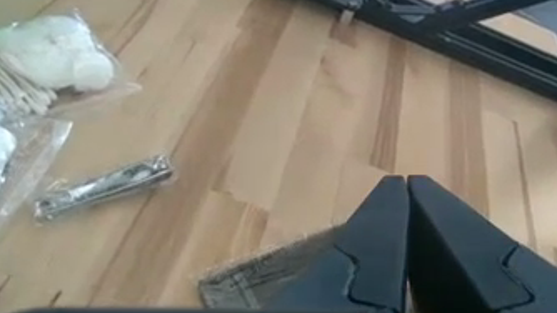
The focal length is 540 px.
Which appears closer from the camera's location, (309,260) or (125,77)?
(309,260)

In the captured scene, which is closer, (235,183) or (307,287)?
(307,287)

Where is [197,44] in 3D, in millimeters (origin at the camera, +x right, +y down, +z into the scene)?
(-70, -100, 486)

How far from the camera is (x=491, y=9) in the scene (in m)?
0.547

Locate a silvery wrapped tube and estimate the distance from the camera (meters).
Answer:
(104, 188), 0.363 meters

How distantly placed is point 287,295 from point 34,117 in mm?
353

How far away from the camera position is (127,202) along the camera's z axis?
0.364 metres

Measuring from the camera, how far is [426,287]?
0.085 metres

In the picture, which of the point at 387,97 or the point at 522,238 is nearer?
the point at 522,238

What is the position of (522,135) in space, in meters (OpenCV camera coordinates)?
(0.255, -0.021, 0.536)

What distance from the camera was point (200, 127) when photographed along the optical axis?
1.386 ft

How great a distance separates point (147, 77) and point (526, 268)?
16.03 inches

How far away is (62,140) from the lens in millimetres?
364

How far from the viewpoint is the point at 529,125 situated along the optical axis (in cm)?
55.0

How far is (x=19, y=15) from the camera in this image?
17.64 inches

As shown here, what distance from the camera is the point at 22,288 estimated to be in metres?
0.313

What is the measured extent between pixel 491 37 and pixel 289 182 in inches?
13.92

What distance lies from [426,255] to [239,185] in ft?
1.037
